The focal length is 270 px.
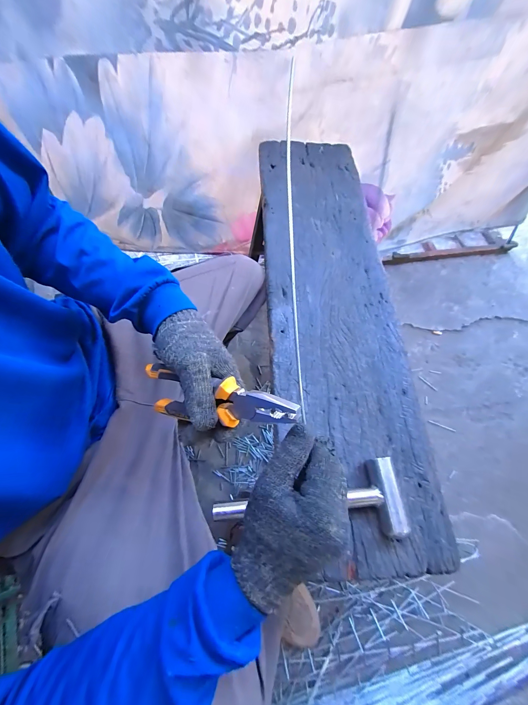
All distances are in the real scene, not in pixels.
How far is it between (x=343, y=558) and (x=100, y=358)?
17.28 inches

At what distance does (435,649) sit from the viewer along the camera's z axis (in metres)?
0.622

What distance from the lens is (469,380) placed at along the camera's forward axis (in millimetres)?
929

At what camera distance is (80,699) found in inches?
7.34

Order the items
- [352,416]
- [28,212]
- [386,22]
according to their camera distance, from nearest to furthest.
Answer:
1. [28,212]
2. [352,416]
3. [386,22]

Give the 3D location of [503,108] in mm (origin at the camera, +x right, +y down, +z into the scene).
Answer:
(698, -711, 825)

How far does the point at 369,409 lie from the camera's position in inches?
17.79

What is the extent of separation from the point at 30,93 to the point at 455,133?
112.4 cm

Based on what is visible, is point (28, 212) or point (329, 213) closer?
point (28, 212)

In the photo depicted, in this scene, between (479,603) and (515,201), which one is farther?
(515,201)

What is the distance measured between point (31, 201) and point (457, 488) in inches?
42.77

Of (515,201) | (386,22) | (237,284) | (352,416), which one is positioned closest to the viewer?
(352,416)

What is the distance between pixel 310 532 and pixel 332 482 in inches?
1.68

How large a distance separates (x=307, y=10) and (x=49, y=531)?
1083 millimetres

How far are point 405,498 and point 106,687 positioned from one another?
388 mm

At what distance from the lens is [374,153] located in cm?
90.0

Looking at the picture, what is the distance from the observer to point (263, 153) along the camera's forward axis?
0.713 m

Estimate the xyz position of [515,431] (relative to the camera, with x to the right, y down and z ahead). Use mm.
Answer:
(774, 246, 849)

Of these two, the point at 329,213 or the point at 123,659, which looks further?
the point at 329,213

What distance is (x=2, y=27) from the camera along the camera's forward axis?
0.466 meters

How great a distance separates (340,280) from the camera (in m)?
0.564

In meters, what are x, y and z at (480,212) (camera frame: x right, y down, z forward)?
(0.882, -0.568, 1.139)

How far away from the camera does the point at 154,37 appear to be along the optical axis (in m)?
0.570
